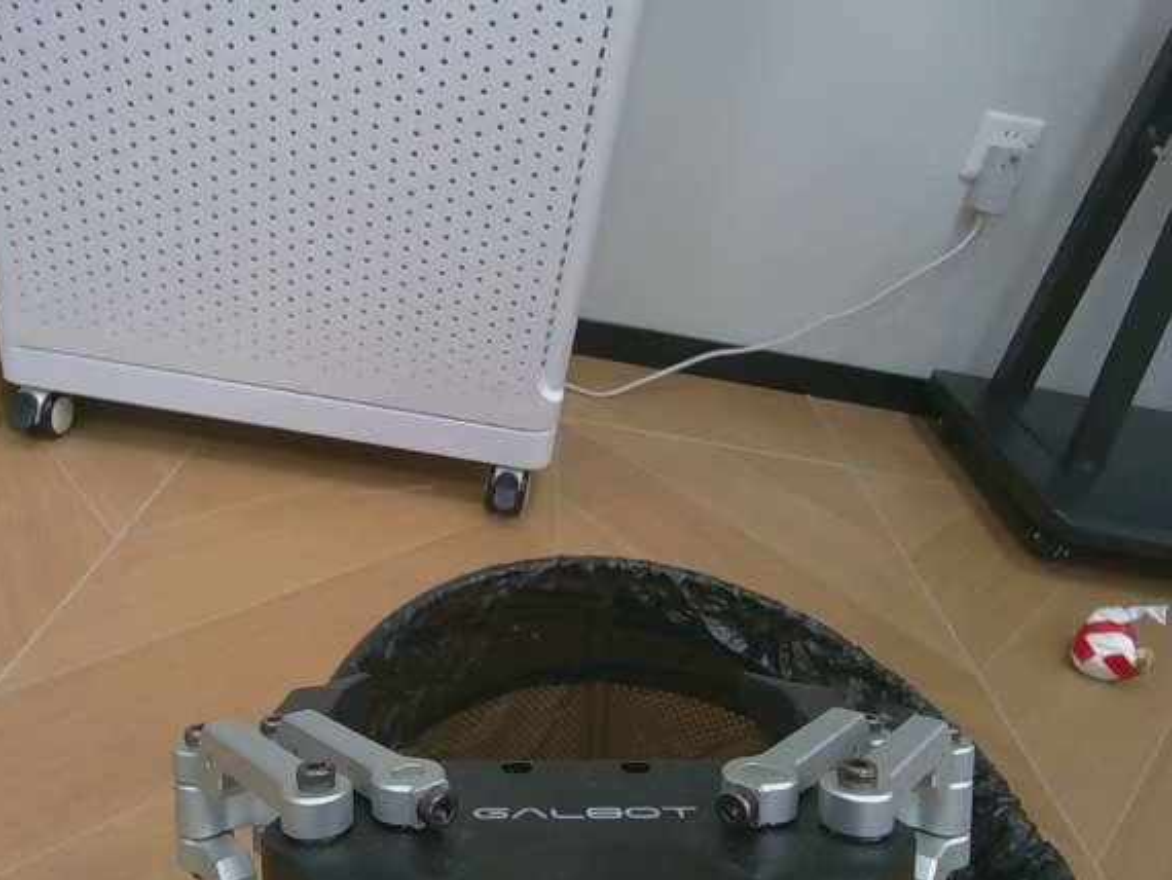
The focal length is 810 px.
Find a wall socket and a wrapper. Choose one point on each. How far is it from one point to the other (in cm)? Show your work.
Wall socket: at (1006, 138), depth ≈ 104.9 cm
Wrapper: at (1107, 644), depth ≈ 74.6 cm
Difference in the image plane ≈ 61.7 cm
Depth difference = 104.9 - 74.6 = 30.3 cm
Distance = √(difference in the image plane² + depth difference²) = √(61.7² + 30.3²) = 68.7 cm
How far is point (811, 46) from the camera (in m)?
1.01
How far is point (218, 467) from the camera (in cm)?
81.4
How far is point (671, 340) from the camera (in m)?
1.23
